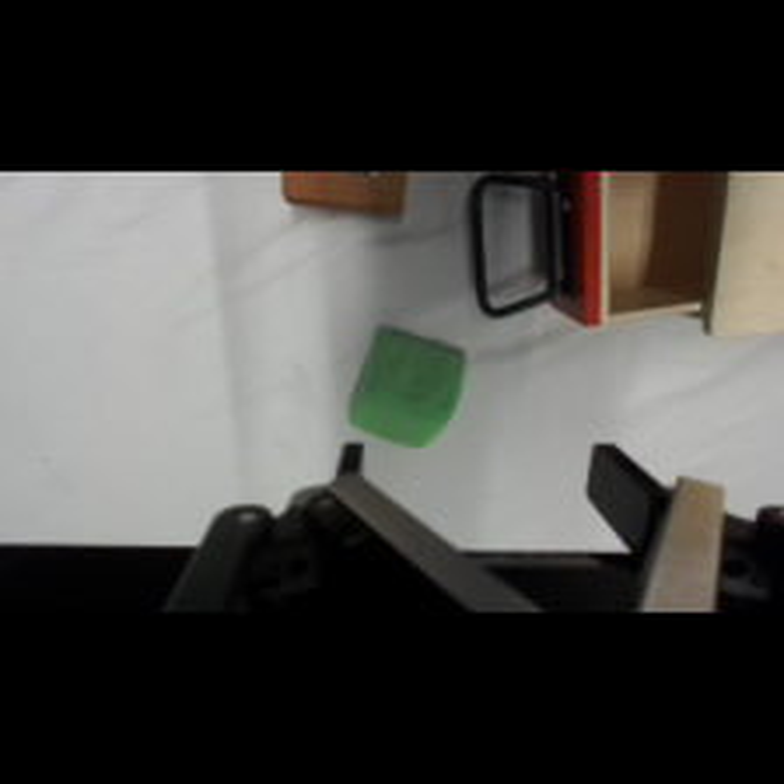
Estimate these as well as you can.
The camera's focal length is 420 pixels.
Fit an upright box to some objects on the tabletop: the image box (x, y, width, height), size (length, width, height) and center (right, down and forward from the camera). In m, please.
- green block: [350, 329, 116, 119], [0.095, 0.086, 0.040], [0.013, -0.001, 0.375] m

